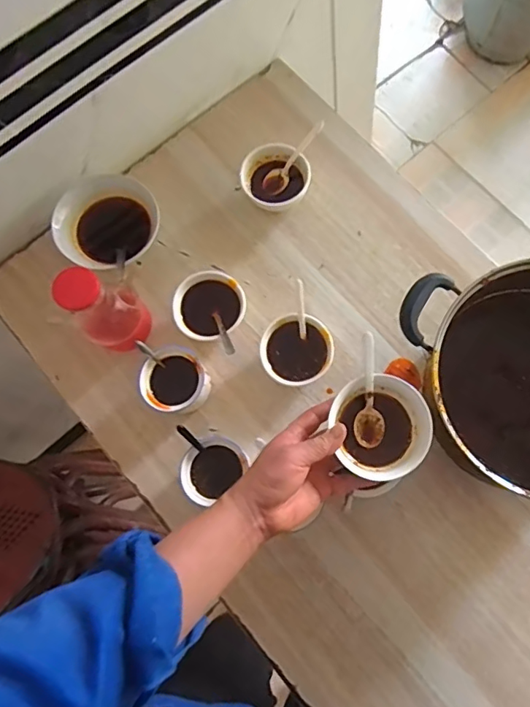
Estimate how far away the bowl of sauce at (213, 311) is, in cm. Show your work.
Edge pixels: (174, 293), (243, 320)
Actual span parallel to the image plane ≈ 10.4 cm
Span in pixels = √((243 - 174)² + (320 - 293)²) = 74 px
Focal length ≈ 510 px
Depth = focal length · actual span / span in pixels = 510 · 10.4 / 74 = 71.7 cm
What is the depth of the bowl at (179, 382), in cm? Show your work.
Edge pixels: (138, 378), (210, 378)
Actual span parallel to the image plane ≈ 9.8 cm
Span in pixels = 210 - 138 = 72 px
Depth = focal length · actual span / span in pixels = 510 · 9.8 / 72 = 69.4 cm
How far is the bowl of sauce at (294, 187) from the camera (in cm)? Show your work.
Edge pixels: (239, 177), (311, 177)
Actual span parallel to the image plane ≈ 11.0 cm
Span in pixels = 311 - 239 = 72 px
Depth = focal length · actual span / span in pixels = 510 · 11.0 / 72 = 77.9 cm
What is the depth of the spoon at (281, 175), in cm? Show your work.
Edge pixels: (324, 123), (262, 188)
Actual span parallel to the image plane ≈ 13.3 cm
Span in pixels = √((324 - 262)² + (188 - 123)²) = 90 px
Depth = focal length · actual span / span in pixels = 510 · 13.3 / 90 = 75.4 cm
